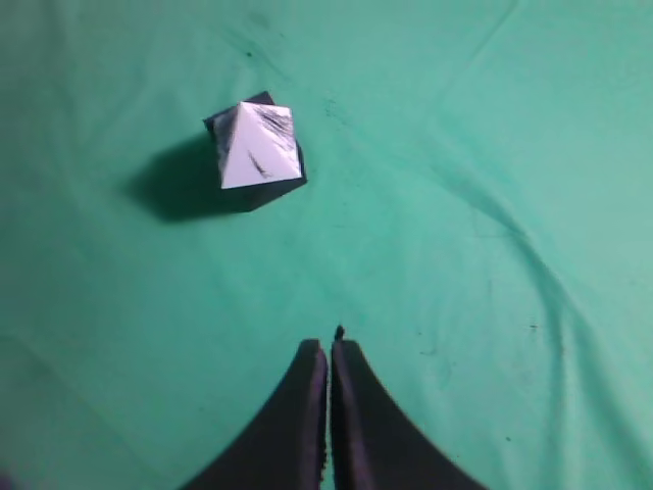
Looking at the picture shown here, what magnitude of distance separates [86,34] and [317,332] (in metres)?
0.380

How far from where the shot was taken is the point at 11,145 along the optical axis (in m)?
0.465

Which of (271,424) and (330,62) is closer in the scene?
(271,424)

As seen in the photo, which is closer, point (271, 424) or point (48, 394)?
point (271, 424)

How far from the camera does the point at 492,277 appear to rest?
1.405ft

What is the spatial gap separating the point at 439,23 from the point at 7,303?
483 millimetres

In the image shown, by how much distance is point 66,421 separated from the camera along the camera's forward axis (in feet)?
1.247

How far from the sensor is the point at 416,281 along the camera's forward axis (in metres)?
0.429

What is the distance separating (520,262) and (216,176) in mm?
278

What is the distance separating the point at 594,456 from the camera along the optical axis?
379 mm

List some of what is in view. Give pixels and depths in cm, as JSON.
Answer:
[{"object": "pyramid", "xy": [259, 146], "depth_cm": 36.3}, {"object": "cube", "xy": [256, 194], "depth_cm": 41.6}]

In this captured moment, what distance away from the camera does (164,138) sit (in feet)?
1.542

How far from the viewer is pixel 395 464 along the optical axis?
6.9 centimetres

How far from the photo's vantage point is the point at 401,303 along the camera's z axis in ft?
1.384

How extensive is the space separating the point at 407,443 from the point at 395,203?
38.7 cm

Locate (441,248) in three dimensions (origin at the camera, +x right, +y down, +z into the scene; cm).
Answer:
(9.9, 1.9, 43.9)

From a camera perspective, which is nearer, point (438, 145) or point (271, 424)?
point (271, 424)

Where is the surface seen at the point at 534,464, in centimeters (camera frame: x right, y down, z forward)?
(15.4, 17.8, 37.8)
